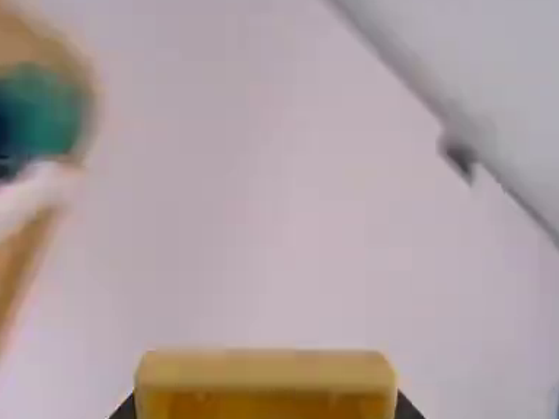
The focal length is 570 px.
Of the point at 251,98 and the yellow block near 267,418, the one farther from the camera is the point at 251,98.
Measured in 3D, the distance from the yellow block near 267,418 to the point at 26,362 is 225 mm.
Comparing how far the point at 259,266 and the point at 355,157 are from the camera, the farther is the point at 355,157.
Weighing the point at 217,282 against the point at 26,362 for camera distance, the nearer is the point at 26,362.
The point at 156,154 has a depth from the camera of 310 mm.
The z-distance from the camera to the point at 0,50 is 247 mm.
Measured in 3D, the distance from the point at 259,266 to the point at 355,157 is 128 mm.
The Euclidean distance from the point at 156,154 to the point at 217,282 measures 85 mm.
